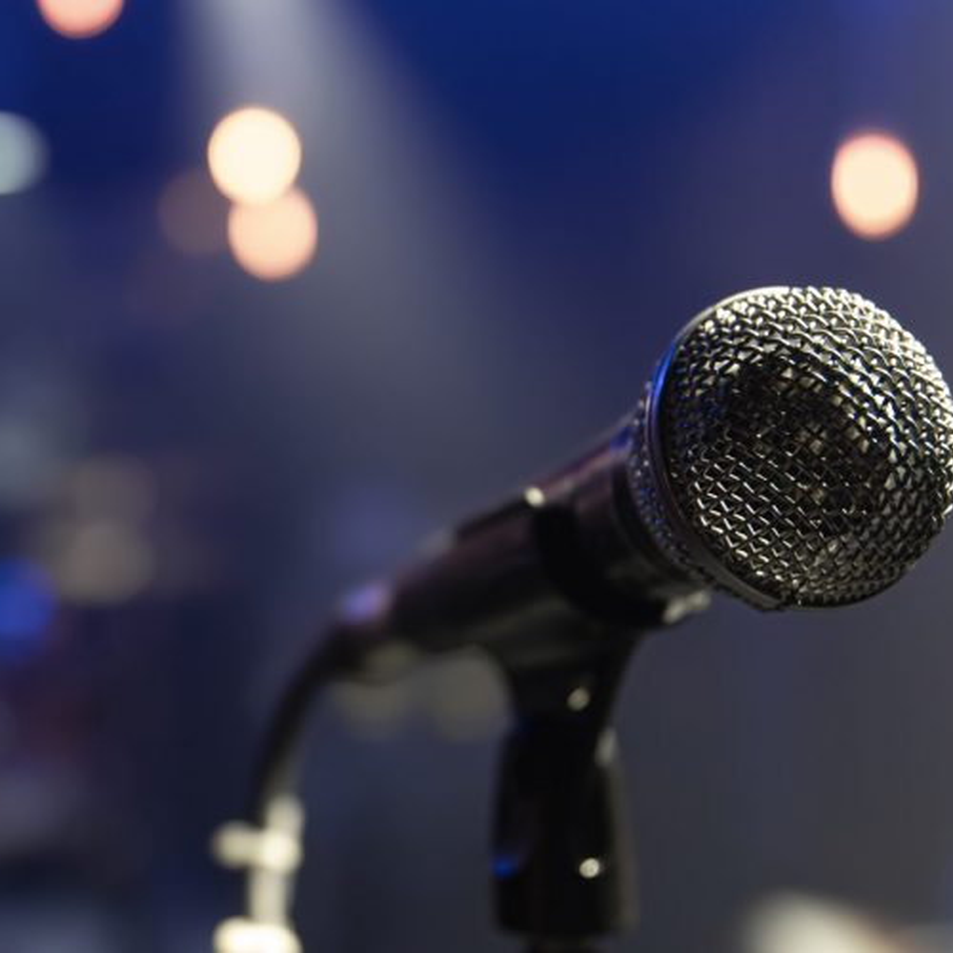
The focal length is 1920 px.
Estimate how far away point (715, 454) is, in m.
0.308
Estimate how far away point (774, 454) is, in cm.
30.9
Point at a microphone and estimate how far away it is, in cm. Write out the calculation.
Pixel: (709, 488)
Edges: (357, 641), (944, 385)
Size in the image = √((944 - 357)² + (641 - 385)²) = 640 px
True size ≈ 10.4 cm
Distance = focal length × true size / size in the image = 1920 × 10.4 / 640 = 31.2 cm
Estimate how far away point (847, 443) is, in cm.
30.8
